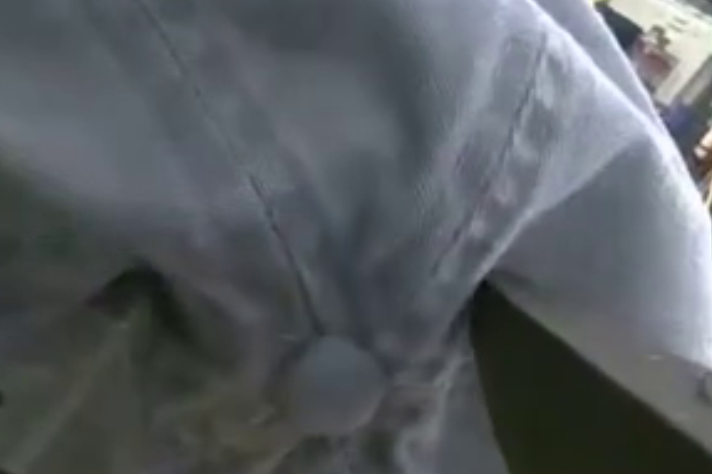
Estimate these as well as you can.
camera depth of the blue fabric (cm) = 9.2
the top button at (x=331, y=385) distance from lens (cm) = 9.3
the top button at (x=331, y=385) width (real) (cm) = 1.2
